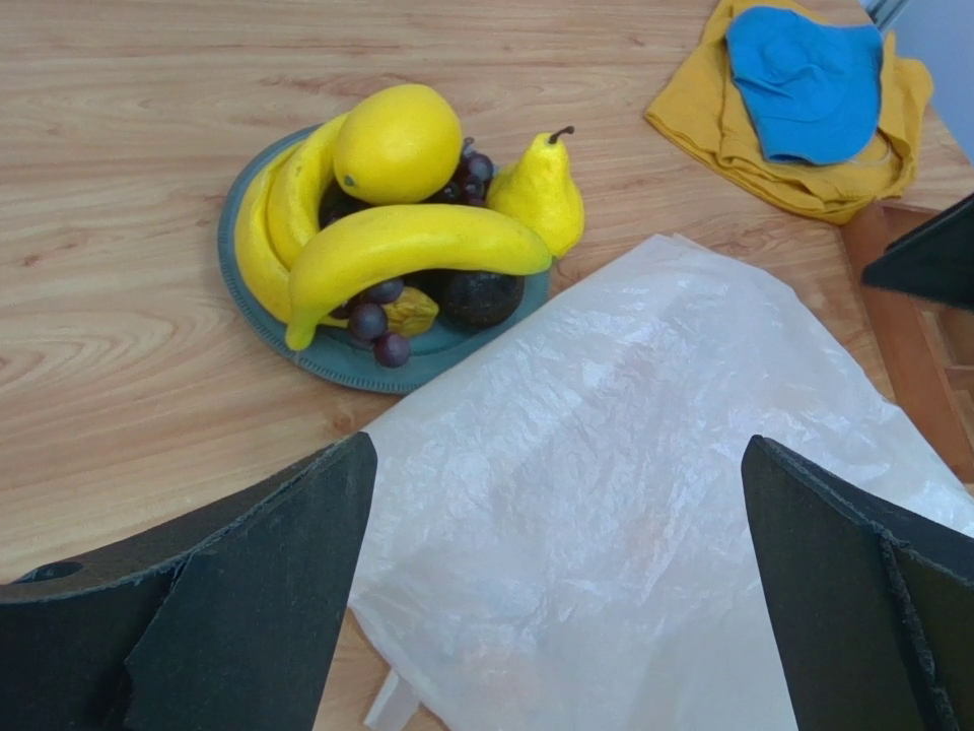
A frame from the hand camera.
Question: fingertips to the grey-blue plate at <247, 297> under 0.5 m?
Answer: Yes

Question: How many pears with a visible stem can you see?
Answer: I can see one pear with a visible stem.

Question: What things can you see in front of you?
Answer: Plate of assorted fruit, whitish plastic sheet, folded fabric items, wooden tray, wood-grain table

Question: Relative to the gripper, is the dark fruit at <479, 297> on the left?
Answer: Yes

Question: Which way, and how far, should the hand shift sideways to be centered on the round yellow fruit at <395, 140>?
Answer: That's 0.095 m left.

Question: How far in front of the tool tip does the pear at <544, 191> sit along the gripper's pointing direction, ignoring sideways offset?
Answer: Something like 0.282 m.

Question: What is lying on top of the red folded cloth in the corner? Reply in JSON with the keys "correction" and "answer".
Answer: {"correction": "The folded cloth is mustard yellow, not red.", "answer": "a blue cap-like fabric item"}

